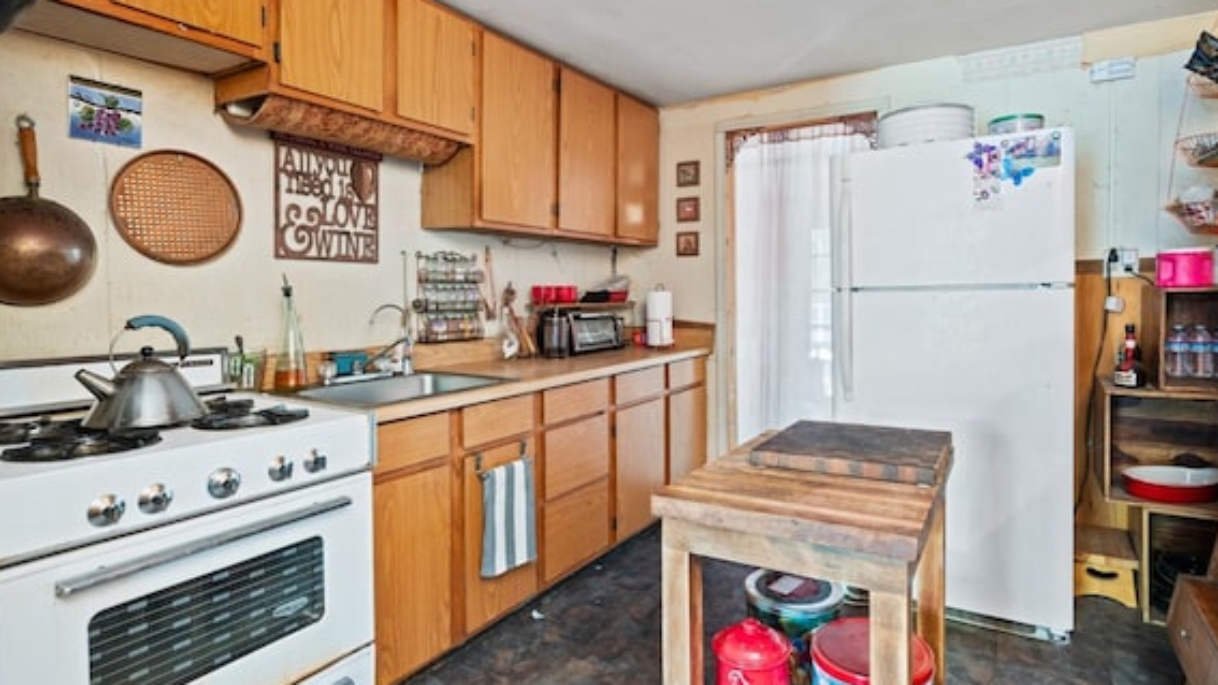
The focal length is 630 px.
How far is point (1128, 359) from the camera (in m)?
2.406
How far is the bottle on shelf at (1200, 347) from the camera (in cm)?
233.0
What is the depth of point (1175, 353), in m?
2.361
